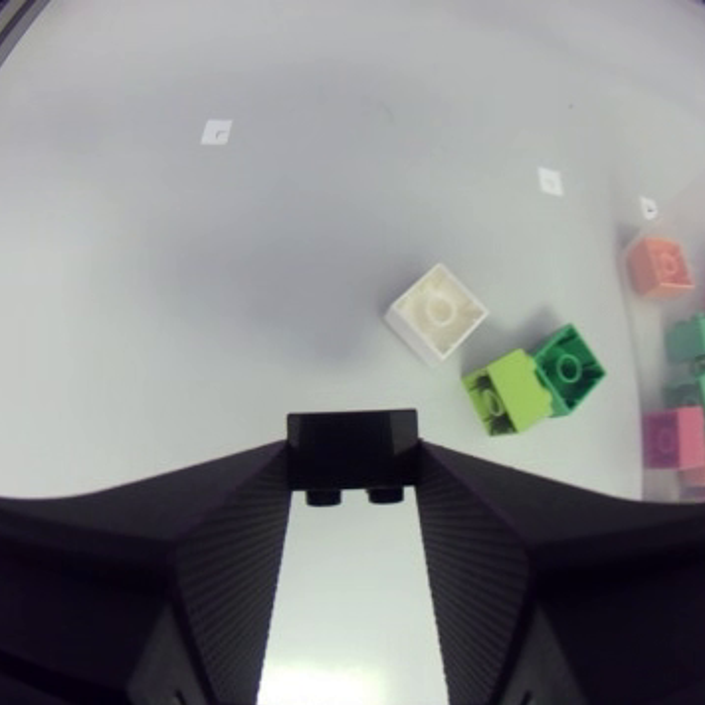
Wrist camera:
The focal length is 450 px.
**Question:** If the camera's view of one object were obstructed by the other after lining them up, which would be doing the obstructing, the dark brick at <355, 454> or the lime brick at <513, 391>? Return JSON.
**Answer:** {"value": "the dark brick"}

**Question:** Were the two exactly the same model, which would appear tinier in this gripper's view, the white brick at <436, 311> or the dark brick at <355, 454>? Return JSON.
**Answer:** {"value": "the white brick"}

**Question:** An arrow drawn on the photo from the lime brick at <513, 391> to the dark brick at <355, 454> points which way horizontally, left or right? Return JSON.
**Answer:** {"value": "left"}

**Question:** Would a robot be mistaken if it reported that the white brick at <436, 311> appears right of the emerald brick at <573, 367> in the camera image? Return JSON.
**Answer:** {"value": "yes"}

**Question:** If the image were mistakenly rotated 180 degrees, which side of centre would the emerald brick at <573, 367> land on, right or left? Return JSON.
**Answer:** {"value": "left"}

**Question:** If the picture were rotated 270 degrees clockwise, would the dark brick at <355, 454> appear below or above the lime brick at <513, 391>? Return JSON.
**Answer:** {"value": "below"}

